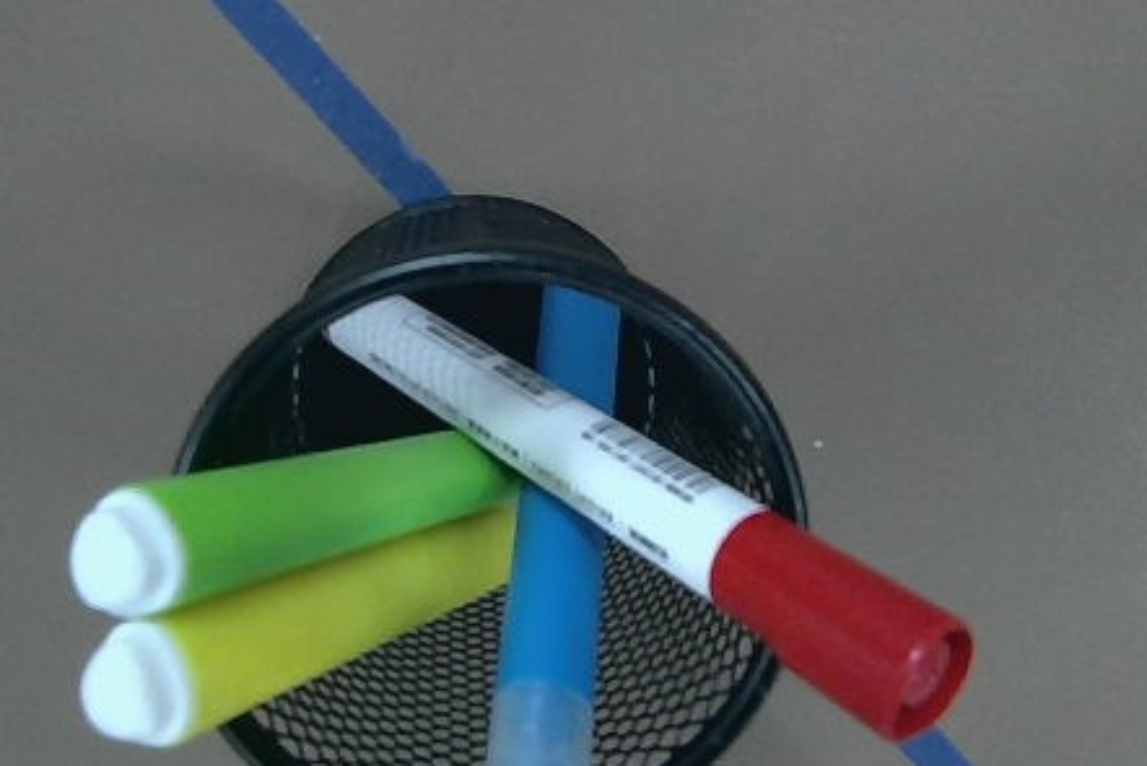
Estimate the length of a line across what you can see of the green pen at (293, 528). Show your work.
True size ≈ 1.4 cm
Edge pixels: (273, 461), (304, 565)
Size in the image = √((304 - 273)² + (565 - 461)²) = 109 px
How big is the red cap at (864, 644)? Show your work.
True size ≈ 3.2 cm
Edge pixels: (717, 559), (953, 695)
Size in the image = √((953 - 717)² + (695 - 559)²) = 272 px
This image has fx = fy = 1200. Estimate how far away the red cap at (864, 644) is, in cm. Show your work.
Depth = focal length × true size / size in the image = 1200 × 3.2 / 272 = 14.1 cm
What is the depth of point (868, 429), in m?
0.26
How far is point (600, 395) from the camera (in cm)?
21.0
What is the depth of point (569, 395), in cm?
19.1
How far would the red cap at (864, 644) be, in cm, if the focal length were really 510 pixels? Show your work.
Depth = focal length × true size / size in the image = 510 × 3.2 / 272 = 6.0 cm
